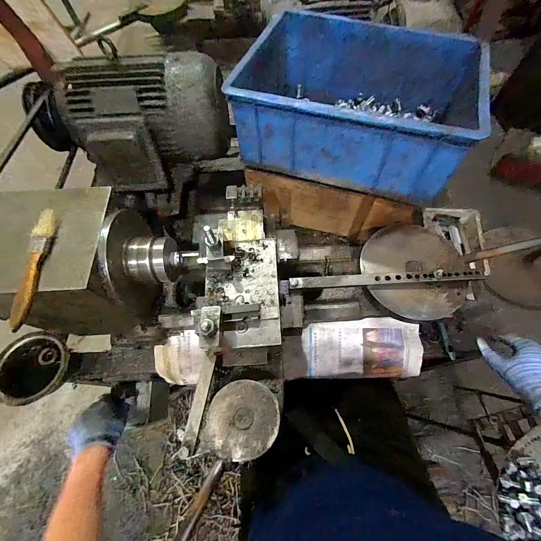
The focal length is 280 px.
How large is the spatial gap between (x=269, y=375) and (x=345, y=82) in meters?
0.658

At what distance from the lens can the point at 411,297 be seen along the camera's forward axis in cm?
46.3

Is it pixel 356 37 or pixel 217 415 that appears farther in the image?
pixel 356 37

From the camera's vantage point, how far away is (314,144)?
0.482 metres

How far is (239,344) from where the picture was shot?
15.29 inches

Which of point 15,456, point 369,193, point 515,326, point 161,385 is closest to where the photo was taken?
point 369,193

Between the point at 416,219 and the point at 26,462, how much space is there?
1.730 metres

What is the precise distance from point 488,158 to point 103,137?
2.332 m

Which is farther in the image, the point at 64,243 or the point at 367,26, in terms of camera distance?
the point at 367,26

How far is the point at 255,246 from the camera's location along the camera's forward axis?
458 millimetres

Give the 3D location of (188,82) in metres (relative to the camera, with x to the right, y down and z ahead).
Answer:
(-0.147, -0.341, 0.532)

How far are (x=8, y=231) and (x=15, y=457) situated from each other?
130.6 centimetres

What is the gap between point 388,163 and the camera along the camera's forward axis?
46.2 cm

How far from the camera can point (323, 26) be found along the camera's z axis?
58.6 centimetres

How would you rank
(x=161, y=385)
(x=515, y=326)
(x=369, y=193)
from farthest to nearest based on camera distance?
(x=515, y=326) → (x=161, y=385) → (x=369, y=193)

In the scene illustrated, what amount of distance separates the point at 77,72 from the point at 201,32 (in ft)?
2.501

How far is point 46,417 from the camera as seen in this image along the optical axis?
48.33 inches

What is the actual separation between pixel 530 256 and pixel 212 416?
1705 millimetres

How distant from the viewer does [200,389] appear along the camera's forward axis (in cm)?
38.2

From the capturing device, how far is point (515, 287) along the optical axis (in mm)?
1471

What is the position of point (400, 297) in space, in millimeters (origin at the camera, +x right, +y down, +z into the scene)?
(224, 49, 462)

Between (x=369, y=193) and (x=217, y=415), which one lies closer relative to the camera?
(x=217, y=415)

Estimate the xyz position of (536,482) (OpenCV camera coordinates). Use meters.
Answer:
(0.497, 0.397, 0.467)
